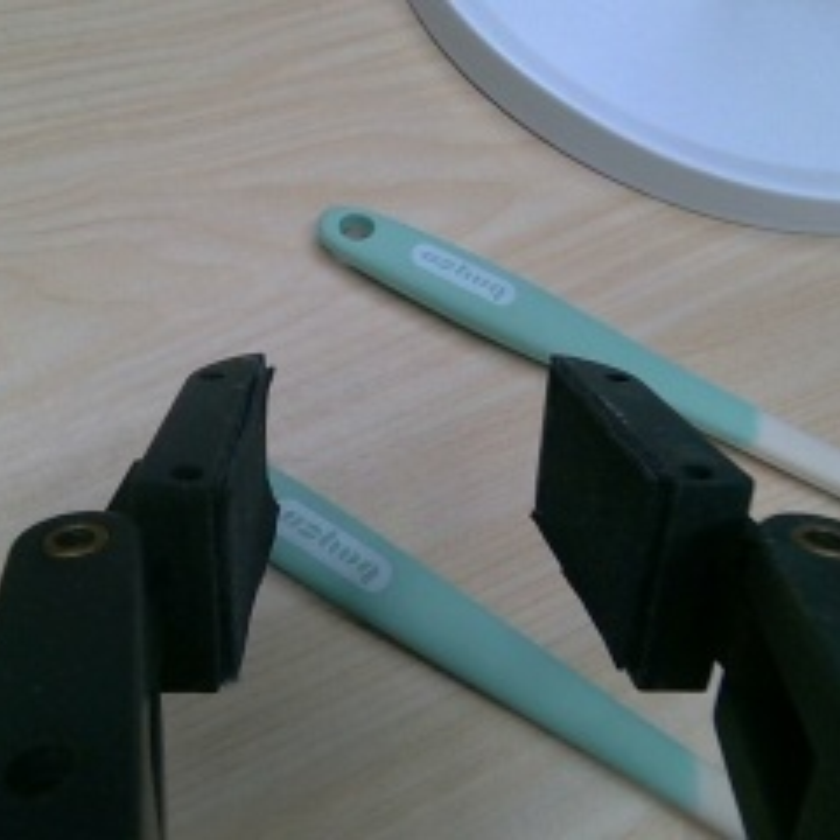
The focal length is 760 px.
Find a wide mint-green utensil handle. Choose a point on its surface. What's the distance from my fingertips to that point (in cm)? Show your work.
Where the fingertips would meet: at (421, 470), depth ~ 11.4 cm
Wide mint-green utensil handle: at (453, 281), depth ~ 16.6 cm
Ahead = object depth - fingertip depth = 16.6 - 11.4 = 5.2 cm
Right of the fingertips ~ 1.1 cm
Down from the fingertips ~ -3.8 cm
Straight-line distance = sqrt(ahead**2 + right**2 + down**2) = sqrt(5.2**2 + 1.1**2 + (-3.8)**2) = 6.5 cm
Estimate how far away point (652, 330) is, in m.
0.18
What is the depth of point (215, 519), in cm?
7.9
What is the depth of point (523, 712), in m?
0.13
